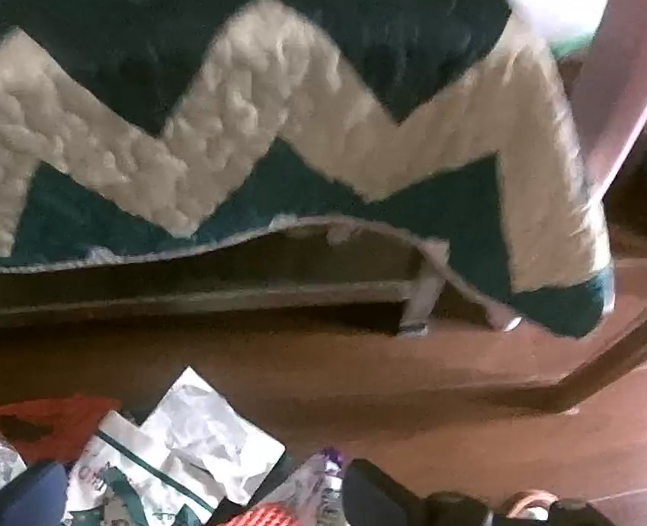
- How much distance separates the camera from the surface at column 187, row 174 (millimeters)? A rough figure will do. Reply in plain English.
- The surface at column 187, row 174 sits 335 mm from the camera.
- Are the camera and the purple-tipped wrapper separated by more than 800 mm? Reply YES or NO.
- NO.
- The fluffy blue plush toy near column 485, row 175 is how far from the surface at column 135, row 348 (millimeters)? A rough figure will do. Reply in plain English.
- I can't answer that: there isn't a fluffy blue plush toy in the photo.
